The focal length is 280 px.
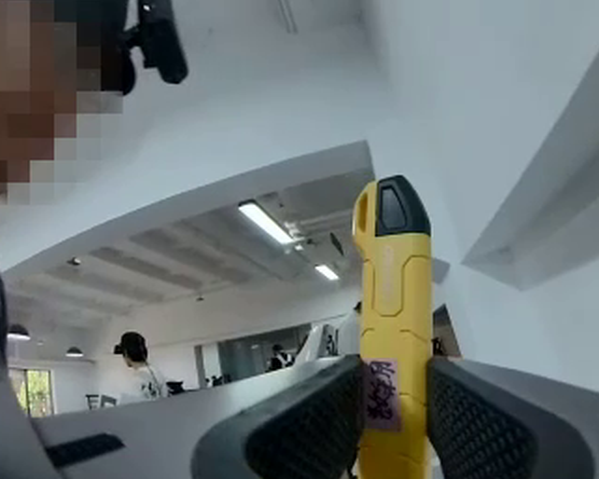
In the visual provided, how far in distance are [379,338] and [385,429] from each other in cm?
3.9

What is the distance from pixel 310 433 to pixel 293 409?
0.014 meters

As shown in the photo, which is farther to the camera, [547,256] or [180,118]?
[180,118]

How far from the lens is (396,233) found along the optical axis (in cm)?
10.9

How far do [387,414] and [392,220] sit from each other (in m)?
0.080

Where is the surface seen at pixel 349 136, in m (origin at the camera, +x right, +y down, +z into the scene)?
(0.204, -0.450, 1.180)

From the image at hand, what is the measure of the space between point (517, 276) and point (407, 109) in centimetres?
74.0

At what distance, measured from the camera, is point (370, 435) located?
102 mm

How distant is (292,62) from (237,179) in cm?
76.3

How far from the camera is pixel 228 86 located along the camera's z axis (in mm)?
1575

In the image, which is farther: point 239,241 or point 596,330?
point 239,241

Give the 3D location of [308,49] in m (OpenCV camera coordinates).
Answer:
(-0.005, -1.104, 1.490)

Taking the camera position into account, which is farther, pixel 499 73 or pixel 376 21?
pixel 376 21

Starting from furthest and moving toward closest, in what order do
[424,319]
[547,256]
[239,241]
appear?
[239,241] > [547,256] > [424,319]

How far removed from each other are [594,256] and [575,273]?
82mm

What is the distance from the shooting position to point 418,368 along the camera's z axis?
3.82 inches

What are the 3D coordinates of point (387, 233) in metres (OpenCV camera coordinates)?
(0.035, -0.002, 0.111)

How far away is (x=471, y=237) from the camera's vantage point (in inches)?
24.77

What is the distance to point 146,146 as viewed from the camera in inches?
64.38

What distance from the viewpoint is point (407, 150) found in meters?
0.975

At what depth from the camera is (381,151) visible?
101.4 centimetres

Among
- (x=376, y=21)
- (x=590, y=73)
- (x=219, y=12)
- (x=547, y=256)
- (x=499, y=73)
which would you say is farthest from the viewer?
(x=219, y=12)

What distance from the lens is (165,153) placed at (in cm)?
154.4
